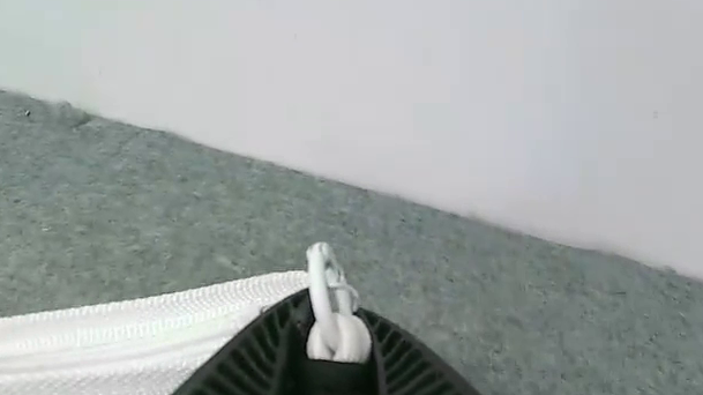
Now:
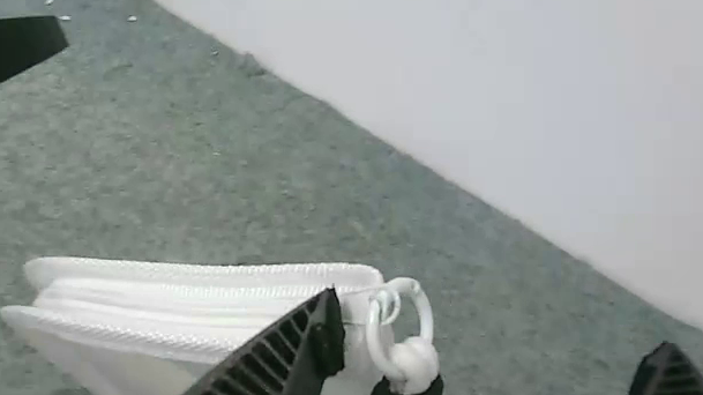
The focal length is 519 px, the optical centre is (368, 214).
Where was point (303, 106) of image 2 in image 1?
[140, 143]
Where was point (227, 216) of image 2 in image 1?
[70, 298]
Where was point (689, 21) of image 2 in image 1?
out of view
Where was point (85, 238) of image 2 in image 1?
out of view
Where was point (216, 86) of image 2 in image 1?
[34, 150]
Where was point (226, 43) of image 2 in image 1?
[42, 97]
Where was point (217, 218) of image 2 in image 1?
[57, 305]
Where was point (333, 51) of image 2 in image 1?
[157, 73]
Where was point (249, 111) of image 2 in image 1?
[78, 167]
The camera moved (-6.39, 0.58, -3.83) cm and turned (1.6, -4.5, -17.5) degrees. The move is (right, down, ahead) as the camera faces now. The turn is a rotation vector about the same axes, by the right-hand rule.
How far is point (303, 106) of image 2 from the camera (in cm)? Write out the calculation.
Match in image 1: (140, 143)
Lens distortion: small
Corrected for the turn = (140, 143) rotated by (-1.6, 4.5, 17.5) degrees = (216, 102)
Disparity in x = 216 - 303 = -87 px
Pixels from centre = 216 - 368 = -152 px
Depth = (focal length × move right - pixels from centre × move ahead) / disparity = (519 × (-6.39) - (-152) × (-3.83)) / (-87) = (-3316.41 - 582.16) / (-87) = -3898.57 / (-87) = 44.8 cm
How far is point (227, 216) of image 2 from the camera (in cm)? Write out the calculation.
Match in image 1: (70, 298)
Lens distortion: small
Corrected for the turn = (70, 298) rotated by (-1.6, 4.5, 17.5) degrees = (108, 225)
Disparity in x = 108 - 227 = -119 px
Pixels from centre = 108 - 368 = -260 px
Depth = (focal length × move right - pixels from centre × move ahead) / disparity = (519 × (-6.39) - (-260) × (-3.83)) / (-119) = (-3316.41 - 995.8) / (-119) = -4312.21 / (-119) = 36.2 cm
